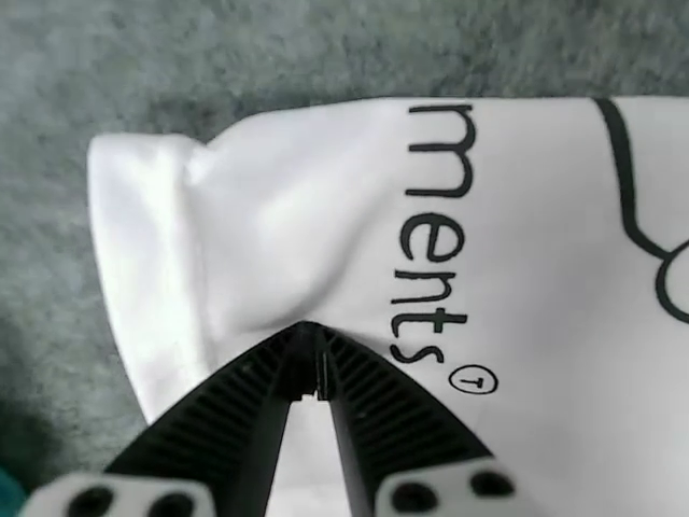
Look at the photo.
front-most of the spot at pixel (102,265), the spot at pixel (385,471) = spot at pixel (385,471)
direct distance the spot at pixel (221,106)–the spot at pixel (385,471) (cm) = 7.2
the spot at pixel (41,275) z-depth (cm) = 10.7
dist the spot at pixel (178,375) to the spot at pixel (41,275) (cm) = 3.7
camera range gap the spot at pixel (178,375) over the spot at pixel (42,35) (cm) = 2.8
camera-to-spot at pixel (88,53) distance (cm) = 9.0
